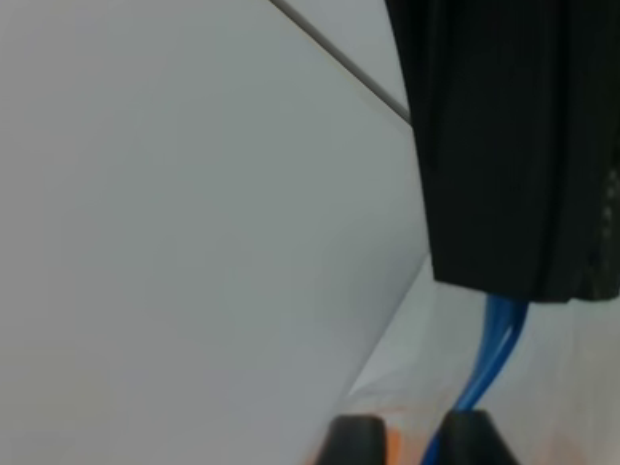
Q1. Next, the distance between point x=234, y=307 and point x=203, y=259. (Unit: centimeters) Round it. Don't use digits.
A1. three centimetres

Q2. point x=234, y=307 or point x=560, y=403 nearer to camera
A2. point x=560, y=403

Q3. Could you figure out which of point x=556, y=275 and point x=83, y=363 is farther away?
A3. point x=83, y=363

Q4. Depth of point x=604, y=401 from the viewer in centimeters? Round it. Don't use digits.
A4. thirty-three centimetres

Q5. Camera distance of point x=80, y=310 in centimeters? Round it. Don't use digits.
A5. forty-one centimetres

Q6. Point x=203, y=259 — depth in centimeters? Round it. Don't use digits.
A6. forty-five centimetres

Q7. Length of the straight line joining point x=556, y=275 and point x=560, y=403 in centimeters? Round it. Don't use digits.
A7. twenty-four centimetres

